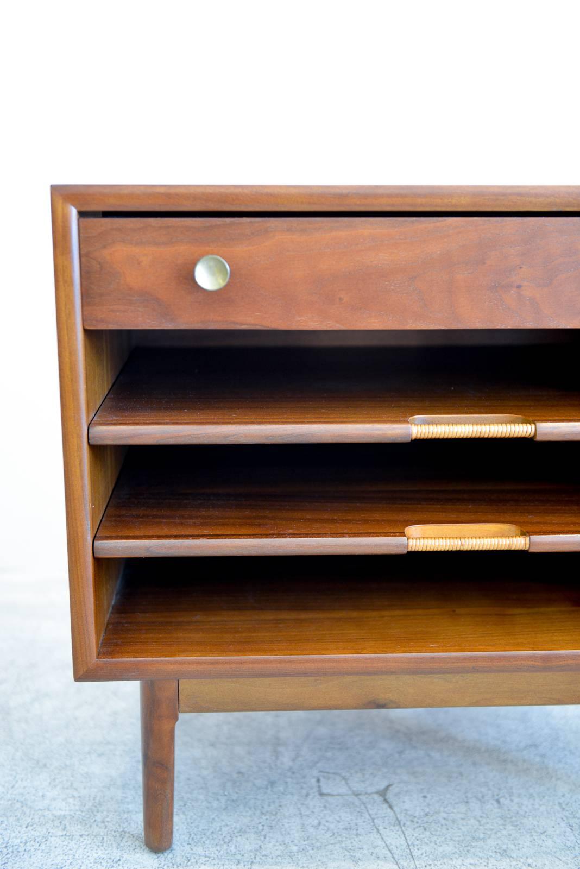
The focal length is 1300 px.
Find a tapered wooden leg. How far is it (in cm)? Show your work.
Pixel: (158, 759)
Edge pixels: (158, 680), (158, 849)
Size in pixels = 849 - 680 = 169 px
Real size ~ 15.9 cm
Distance = focal length * real size / size in pixels = 1300 * 15.9 / 169 = 122.3 cm
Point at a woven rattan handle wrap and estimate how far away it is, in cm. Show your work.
Pixel: (470, 427)
Edge pixels: (411, 427), (535, 426)
Size in pixels = sqrt((535 - 411)**2 + (427 - 426)**2) = 124 px
Real size ~ 11.0 cm
Distance = focal length * real size / size in pixels = 1300 * 11.0 / 124 = 115.3 cm
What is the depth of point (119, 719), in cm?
145.6
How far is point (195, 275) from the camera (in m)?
1.101
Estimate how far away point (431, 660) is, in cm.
119.4
